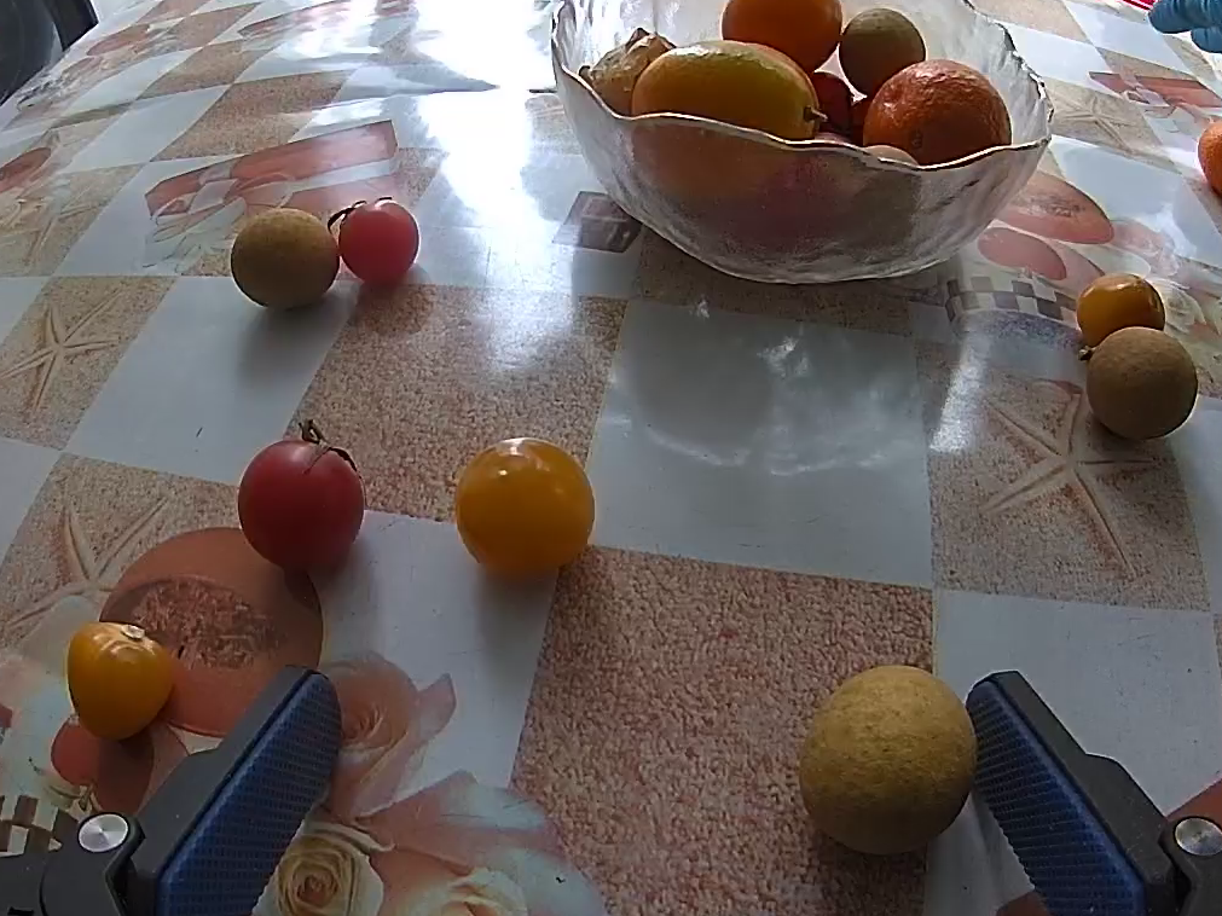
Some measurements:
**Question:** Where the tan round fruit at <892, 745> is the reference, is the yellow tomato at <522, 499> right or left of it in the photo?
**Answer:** left

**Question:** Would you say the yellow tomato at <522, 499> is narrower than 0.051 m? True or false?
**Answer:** true

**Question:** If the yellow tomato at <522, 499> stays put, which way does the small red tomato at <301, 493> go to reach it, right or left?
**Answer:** right

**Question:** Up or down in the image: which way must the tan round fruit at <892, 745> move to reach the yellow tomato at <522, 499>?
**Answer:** up

